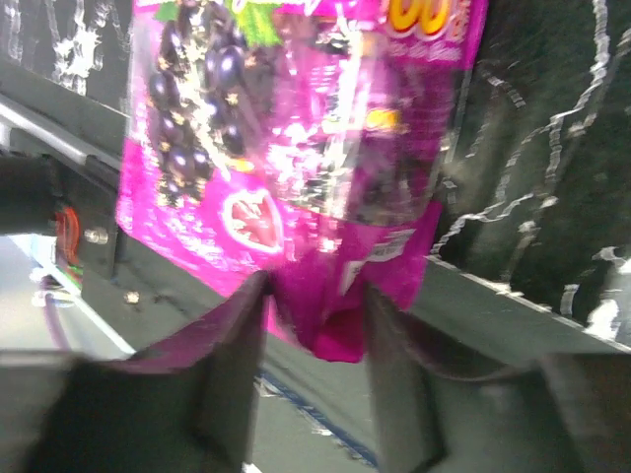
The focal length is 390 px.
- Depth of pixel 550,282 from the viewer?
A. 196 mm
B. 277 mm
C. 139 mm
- C. 139 mm
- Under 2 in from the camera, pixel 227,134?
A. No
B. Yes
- A. No
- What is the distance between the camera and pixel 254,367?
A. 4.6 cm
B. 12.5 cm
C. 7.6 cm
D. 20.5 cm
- B. 12.5 cm
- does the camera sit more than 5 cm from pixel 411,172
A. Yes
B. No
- A. Yes
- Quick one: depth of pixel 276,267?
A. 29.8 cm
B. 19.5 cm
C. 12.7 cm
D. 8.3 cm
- C. 12.7 cm
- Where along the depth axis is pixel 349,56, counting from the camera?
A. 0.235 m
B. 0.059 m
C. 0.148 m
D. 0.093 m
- D. 0.093 m
